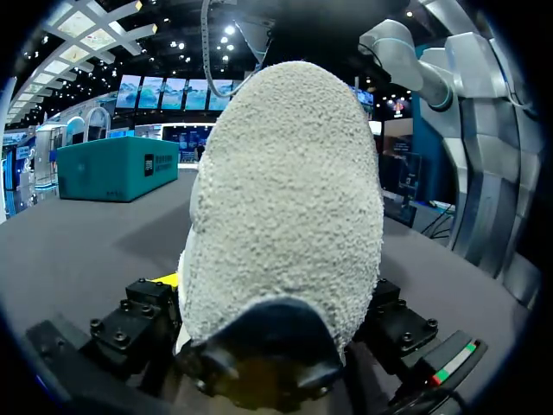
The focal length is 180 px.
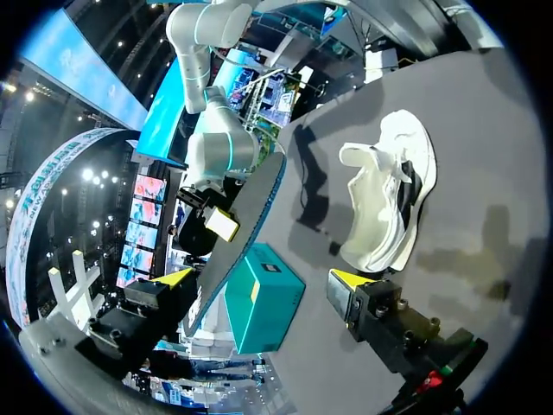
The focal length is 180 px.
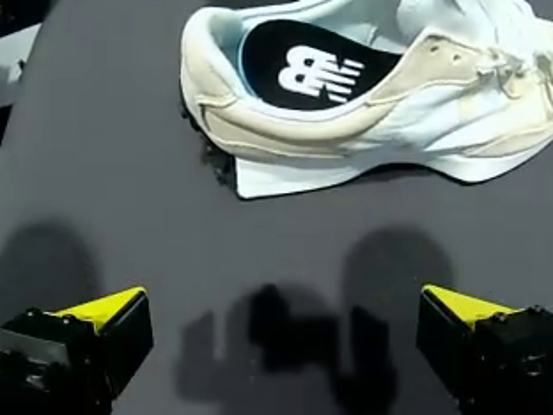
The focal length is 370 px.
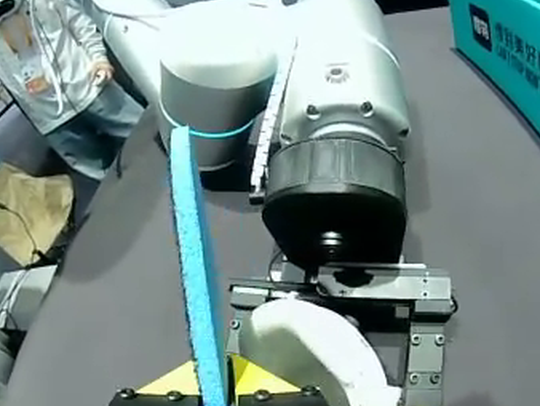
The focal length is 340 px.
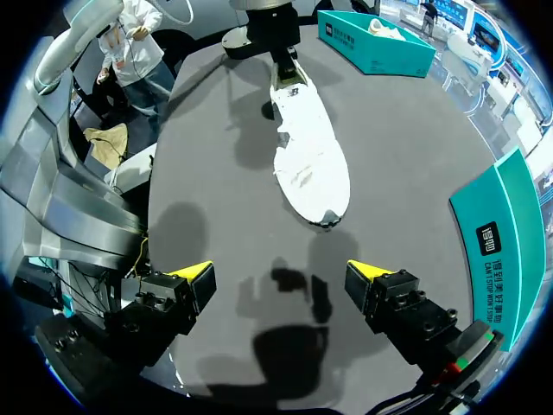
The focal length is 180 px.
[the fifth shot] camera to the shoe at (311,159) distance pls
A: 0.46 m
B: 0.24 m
B
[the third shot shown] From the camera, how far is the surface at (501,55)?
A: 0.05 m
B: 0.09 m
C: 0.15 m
C
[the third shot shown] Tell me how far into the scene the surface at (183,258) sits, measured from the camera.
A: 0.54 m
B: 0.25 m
B
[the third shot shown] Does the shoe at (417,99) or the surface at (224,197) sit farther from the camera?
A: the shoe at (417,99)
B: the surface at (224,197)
B
